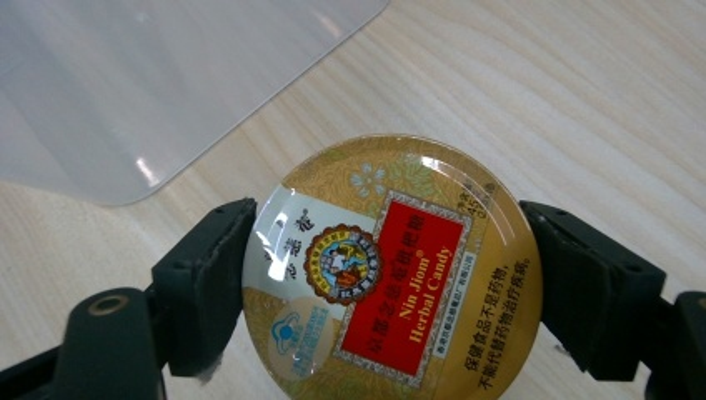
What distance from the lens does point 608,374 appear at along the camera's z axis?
2.54 inches

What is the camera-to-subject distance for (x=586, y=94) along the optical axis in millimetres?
153

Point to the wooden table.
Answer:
[541, 100]

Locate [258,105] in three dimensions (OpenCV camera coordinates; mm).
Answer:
(-40, -40, 156)

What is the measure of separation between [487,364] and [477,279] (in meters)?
0.016

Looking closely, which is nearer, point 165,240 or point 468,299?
point 468,299

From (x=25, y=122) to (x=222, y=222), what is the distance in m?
0.145

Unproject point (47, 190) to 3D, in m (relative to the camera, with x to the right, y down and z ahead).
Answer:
(-0.127, -0.004, 0.150)

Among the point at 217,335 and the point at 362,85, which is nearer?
the point at 217,335

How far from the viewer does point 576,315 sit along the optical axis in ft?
0.225

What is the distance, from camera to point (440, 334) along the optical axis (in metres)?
0.071

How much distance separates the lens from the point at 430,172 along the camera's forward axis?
75 millimetres

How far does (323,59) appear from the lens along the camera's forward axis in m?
0.161

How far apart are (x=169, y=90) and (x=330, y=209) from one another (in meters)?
0.124

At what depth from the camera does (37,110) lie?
158 millimetres

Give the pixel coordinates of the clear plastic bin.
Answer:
[150, 92]

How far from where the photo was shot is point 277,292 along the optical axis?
7.4 centimetres

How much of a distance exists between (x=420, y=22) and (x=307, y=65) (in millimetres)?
55
